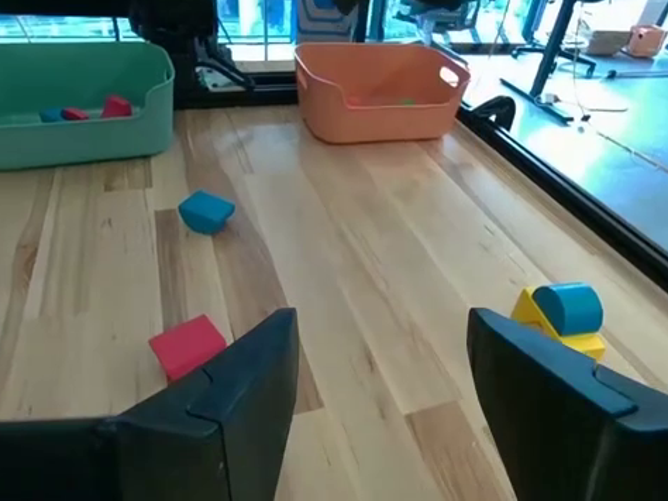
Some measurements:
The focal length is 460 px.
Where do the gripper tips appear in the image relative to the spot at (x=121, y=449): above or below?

above

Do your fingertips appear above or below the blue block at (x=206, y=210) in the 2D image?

below

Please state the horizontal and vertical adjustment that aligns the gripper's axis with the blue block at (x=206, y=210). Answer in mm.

left 128 / down 51

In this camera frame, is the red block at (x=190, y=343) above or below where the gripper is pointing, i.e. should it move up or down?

down

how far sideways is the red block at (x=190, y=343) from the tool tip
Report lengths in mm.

left 105

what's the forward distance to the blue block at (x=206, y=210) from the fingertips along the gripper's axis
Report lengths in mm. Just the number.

275

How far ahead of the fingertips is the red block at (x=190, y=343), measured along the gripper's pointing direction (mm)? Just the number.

144

